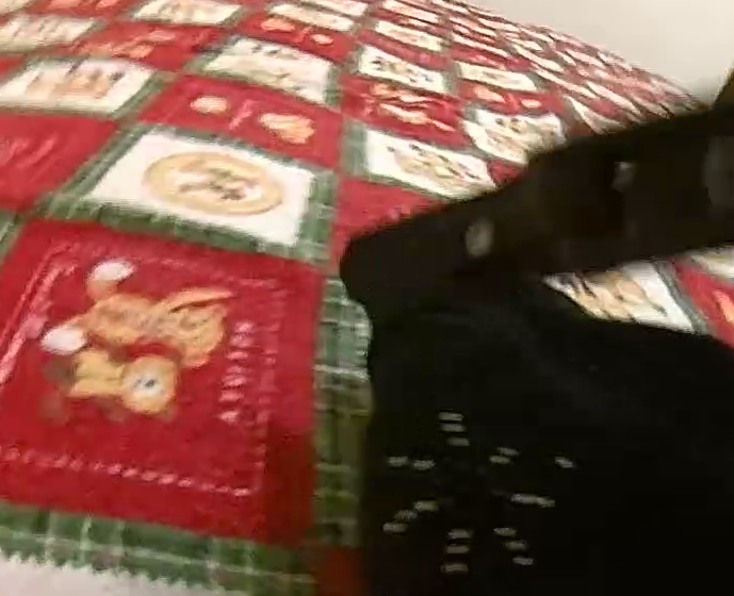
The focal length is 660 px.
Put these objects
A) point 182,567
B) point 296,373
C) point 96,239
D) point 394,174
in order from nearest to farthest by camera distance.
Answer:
1. point 182,567
2. point 296,373
3. point 96,239
4. point 394,174

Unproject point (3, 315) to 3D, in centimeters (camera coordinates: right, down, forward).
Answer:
(-9.5, -0.3, 15.1)

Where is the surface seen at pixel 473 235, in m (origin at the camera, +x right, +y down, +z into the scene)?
(0.018, -0.011, 0.114)

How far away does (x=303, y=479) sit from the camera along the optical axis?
0.137m

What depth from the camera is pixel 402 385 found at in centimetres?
13.6

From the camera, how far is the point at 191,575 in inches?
4.42

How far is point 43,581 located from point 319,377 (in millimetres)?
84

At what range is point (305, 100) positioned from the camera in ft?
1.190

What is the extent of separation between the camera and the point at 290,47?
477 mm

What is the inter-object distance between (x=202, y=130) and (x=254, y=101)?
0.207 ft

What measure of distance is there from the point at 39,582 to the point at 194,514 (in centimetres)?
3.5

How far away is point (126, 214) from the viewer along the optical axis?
0.656 feet

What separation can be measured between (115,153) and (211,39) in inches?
9.46

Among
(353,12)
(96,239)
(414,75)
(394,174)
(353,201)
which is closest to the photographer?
(96,239)

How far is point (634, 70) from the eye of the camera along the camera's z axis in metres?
1.301

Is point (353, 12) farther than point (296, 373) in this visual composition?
Yes

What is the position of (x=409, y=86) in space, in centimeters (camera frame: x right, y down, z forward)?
(2.5, -16.6, 49.2)

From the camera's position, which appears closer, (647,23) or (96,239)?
(96,239)

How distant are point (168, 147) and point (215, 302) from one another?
0.106 metres

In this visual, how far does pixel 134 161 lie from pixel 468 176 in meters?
0.175

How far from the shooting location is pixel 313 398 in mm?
158

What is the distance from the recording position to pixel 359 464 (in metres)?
0.145

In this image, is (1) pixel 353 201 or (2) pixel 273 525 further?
(1) pixel 353 201
